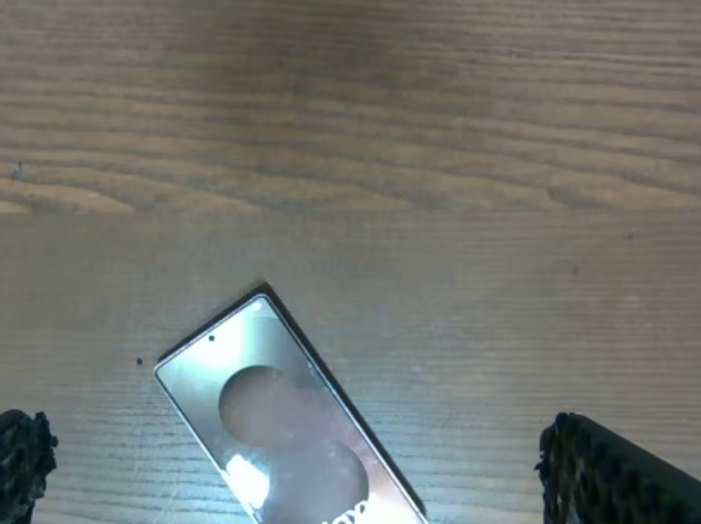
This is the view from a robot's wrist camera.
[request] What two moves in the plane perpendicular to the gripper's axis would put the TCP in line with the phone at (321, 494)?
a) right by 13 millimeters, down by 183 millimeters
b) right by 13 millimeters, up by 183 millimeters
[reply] a) right by 13 millimeters, down by 183 millimeters
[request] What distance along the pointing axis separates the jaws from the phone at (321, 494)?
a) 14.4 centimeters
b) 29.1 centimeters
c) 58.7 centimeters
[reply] a) 14.4 centimeters
